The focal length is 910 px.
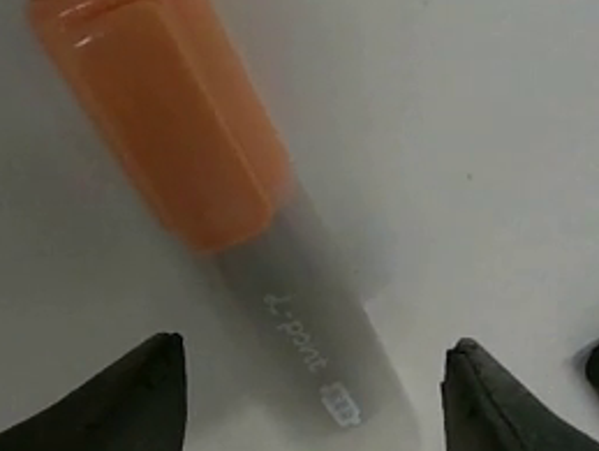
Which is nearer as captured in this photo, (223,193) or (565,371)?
(223,193)

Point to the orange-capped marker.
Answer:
(165, 84)

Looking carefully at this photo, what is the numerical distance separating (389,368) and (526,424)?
0.081 metres

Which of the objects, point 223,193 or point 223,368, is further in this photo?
point 223,368

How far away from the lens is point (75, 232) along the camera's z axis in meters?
0.152

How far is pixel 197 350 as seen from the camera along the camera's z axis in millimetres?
172

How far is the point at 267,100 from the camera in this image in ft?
0.472

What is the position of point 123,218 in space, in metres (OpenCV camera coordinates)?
(-0.029, -0.001, 0.152)

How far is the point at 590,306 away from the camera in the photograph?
18.3 cm

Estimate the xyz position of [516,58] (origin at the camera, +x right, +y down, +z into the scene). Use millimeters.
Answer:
(35, -27, 147)

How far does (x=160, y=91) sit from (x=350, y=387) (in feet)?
0.240

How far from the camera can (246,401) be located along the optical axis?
182 millimetres

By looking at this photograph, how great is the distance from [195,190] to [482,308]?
7.2cm

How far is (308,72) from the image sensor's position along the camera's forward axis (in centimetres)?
14.2

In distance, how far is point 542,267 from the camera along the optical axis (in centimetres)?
17.5

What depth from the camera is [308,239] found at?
0.516 ft

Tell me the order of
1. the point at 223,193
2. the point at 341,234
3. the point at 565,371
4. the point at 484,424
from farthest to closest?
the point at 565,371, the point at 341,234, the point at 223,193, the point at 484,424

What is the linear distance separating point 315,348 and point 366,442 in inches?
1.44
